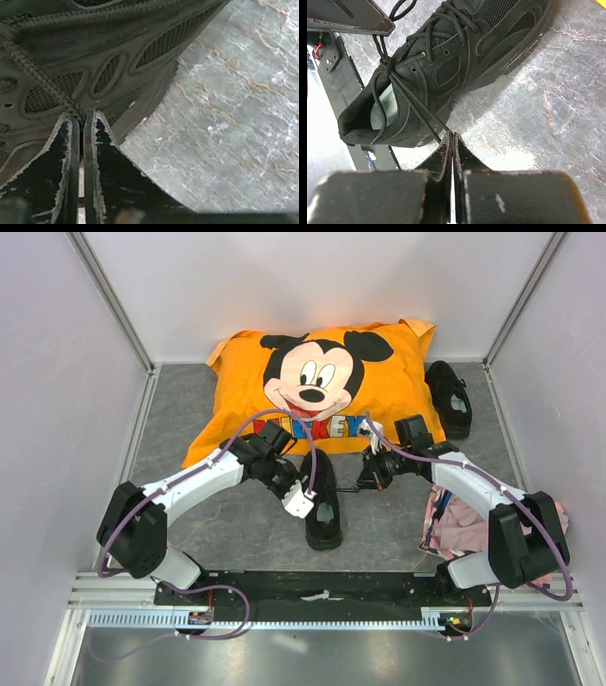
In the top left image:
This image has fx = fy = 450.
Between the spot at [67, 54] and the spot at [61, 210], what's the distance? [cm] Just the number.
8.0
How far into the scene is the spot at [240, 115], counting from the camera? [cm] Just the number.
23.1
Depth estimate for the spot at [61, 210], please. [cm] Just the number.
7.3
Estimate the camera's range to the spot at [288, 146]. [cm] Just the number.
22.9
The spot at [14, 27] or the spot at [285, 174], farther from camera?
spot at [285, 174]
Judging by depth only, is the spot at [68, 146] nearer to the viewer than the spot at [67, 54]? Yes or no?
yes
